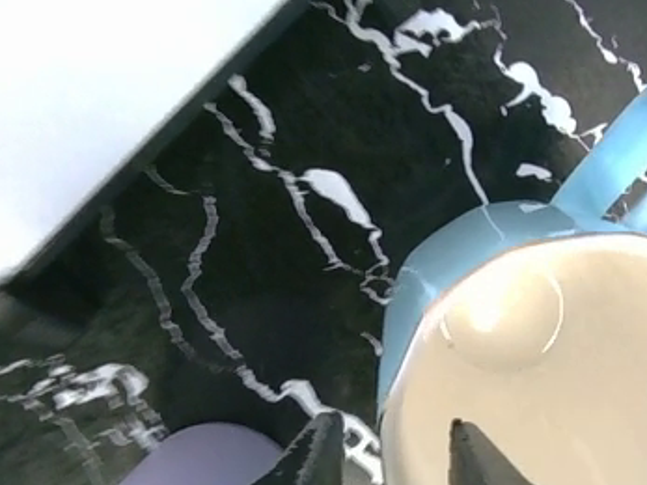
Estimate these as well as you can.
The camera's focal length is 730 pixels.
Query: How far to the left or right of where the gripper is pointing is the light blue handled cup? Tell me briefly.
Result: About 5.1 cm right.
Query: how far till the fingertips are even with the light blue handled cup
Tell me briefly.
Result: 7.1 cm forward.
